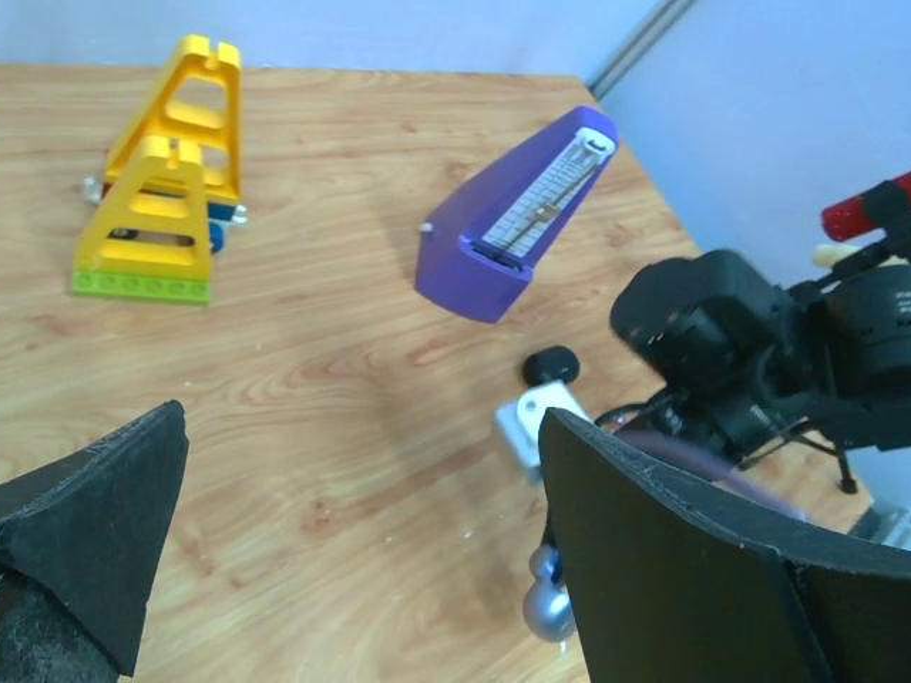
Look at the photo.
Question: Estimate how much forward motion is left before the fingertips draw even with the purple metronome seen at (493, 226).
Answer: 330 mm

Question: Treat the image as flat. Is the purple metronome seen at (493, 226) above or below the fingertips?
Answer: above

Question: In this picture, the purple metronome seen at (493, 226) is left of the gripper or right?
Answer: right

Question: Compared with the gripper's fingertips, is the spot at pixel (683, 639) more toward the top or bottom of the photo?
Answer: bottom

